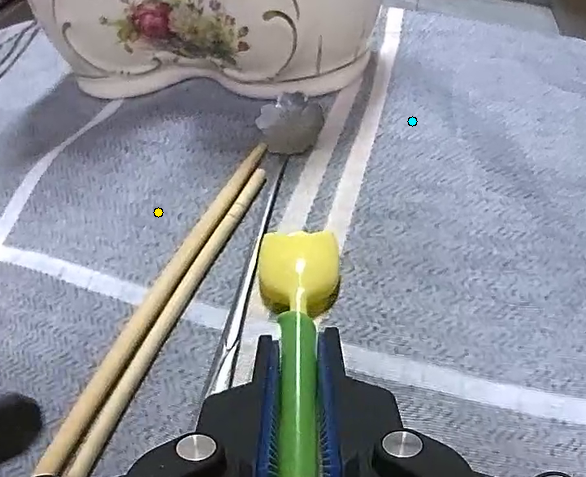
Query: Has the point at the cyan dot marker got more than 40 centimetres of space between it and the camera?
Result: No
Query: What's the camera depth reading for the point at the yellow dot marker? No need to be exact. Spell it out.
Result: Eighteen centimetres
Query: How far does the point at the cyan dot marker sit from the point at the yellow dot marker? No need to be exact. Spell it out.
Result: Eleven centimetres
